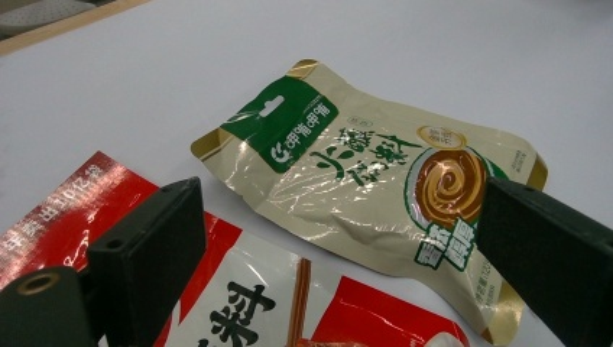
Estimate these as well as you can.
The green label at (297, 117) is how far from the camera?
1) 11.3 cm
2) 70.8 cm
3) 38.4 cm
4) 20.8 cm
4
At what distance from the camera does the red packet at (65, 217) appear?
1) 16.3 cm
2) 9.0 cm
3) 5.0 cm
1
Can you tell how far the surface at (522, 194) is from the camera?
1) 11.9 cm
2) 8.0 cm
2
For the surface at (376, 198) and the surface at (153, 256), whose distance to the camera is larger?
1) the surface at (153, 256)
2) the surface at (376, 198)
2
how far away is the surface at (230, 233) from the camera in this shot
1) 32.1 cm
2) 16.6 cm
2
